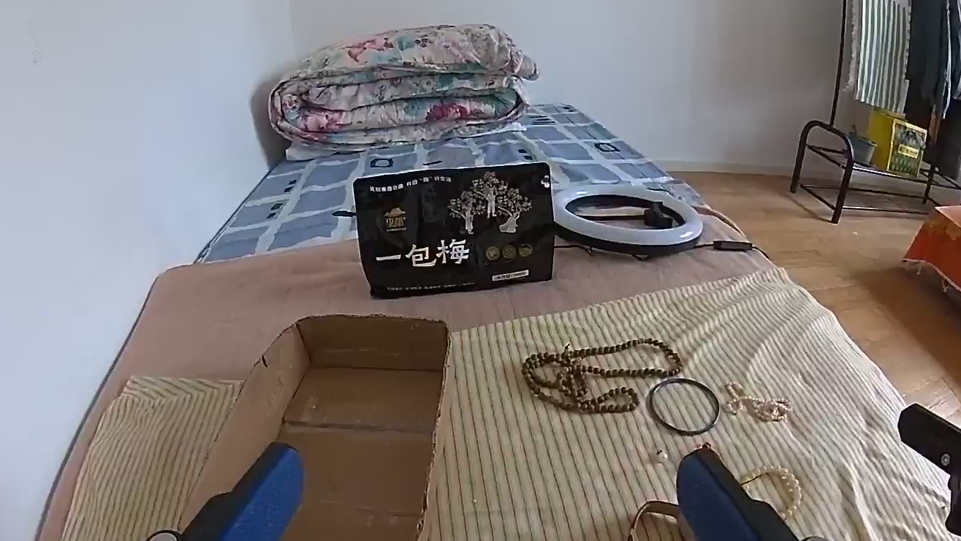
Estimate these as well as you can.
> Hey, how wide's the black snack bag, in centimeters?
14.6 cm
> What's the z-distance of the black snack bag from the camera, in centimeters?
52.9 cm
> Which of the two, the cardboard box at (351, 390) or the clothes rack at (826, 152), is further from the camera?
The clothes rack
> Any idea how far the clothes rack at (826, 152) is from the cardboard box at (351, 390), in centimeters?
217.3 cm
